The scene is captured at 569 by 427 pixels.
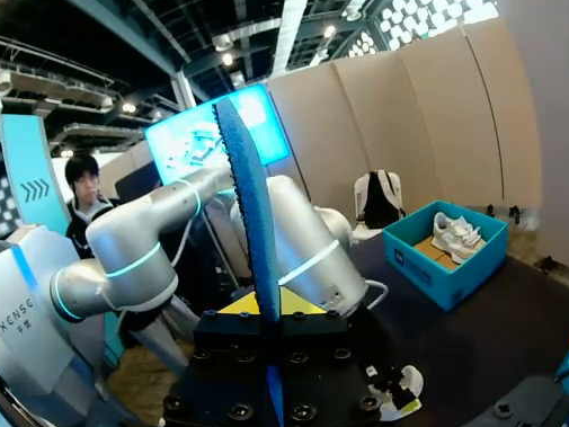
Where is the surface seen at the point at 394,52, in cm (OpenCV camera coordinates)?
(115.3, -161.0, 180.8)

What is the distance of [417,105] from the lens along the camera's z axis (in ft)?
6.462

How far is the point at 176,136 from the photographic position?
1.657 m

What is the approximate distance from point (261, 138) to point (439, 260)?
1.550m

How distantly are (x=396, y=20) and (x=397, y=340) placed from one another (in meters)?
5.475

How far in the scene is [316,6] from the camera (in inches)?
138.64

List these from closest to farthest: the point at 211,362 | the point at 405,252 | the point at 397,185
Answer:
the point at 211,362, the point at 405,252, the point at 397,185

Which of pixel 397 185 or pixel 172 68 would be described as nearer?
pixel 397 185

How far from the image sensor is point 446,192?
7.160 ft

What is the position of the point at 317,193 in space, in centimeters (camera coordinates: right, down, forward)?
(30.4, -18.6, 218.1)

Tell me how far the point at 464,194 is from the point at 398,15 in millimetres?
4010

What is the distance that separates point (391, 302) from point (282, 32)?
5.152 metres

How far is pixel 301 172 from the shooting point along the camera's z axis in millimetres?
2117

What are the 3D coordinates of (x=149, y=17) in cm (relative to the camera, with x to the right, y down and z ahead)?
(-215.7, -315.7, 235.9)

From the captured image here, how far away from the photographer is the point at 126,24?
2165 millimetres

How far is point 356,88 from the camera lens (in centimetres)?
190.5

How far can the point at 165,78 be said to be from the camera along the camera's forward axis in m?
4.143

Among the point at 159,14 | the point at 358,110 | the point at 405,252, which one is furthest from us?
the point at 159,14

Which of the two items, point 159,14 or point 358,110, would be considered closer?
point 358,110

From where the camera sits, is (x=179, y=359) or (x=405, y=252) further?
(x=179, y=359)

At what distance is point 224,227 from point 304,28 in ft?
15.550

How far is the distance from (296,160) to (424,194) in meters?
1.431

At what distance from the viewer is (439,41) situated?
1356 mm
